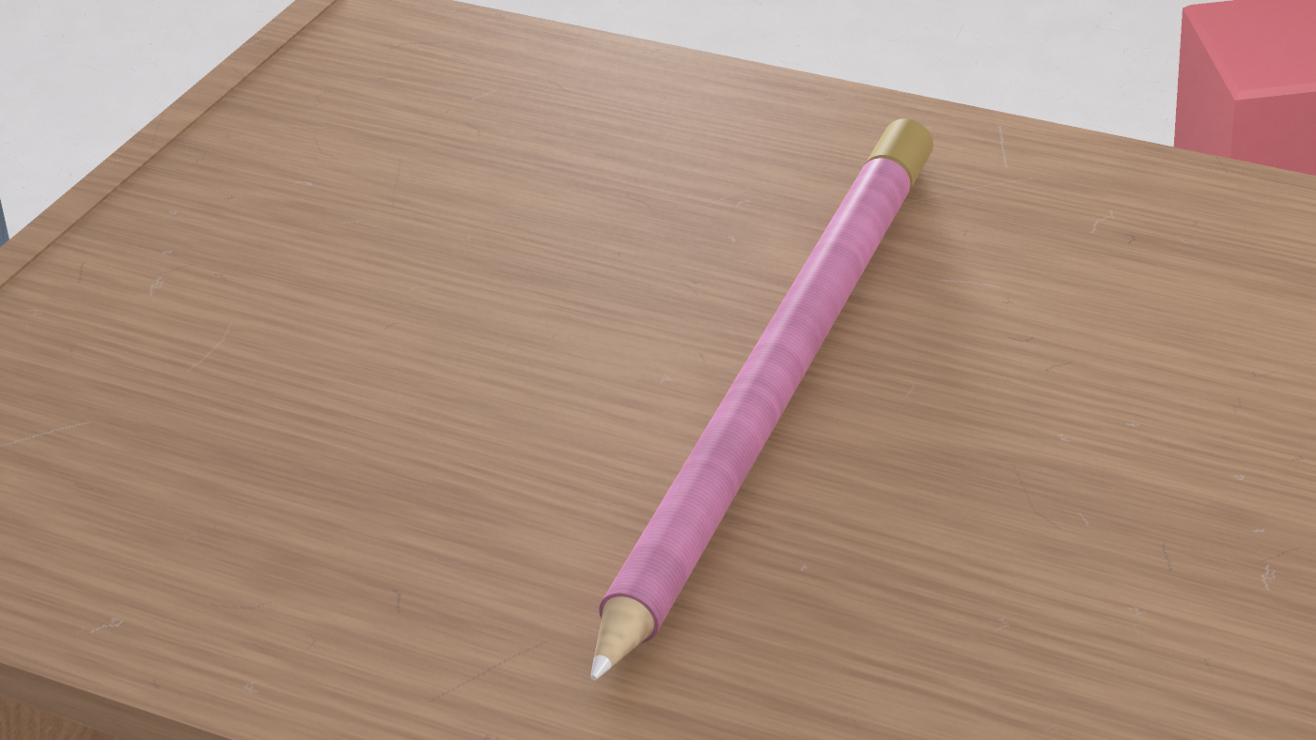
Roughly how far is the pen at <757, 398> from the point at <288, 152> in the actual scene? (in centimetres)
About 10.9 cm, straight-line.
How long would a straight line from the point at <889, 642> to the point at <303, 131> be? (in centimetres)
Looks like 15.5 cm.
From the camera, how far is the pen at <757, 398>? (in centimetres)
Approximately 37.9 cm.
